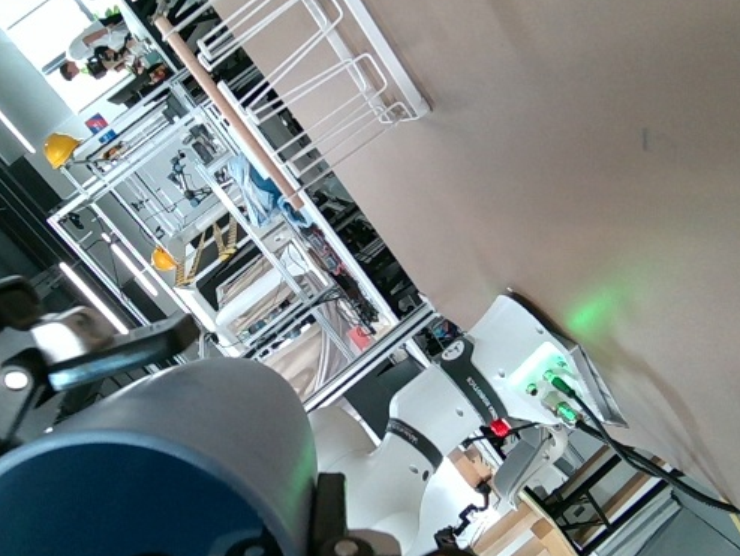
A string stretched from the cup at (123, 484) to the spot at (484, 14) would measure 0.412 m.
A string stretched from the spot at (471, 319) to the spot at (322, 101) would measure 0.553 m.
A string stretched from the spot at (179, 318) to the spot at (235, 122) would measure 0.522 m.
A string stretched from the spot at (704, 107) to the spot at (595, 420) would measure 0.505 m.
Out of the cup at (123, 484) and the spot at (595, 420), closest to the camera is the cup at (123, 484).
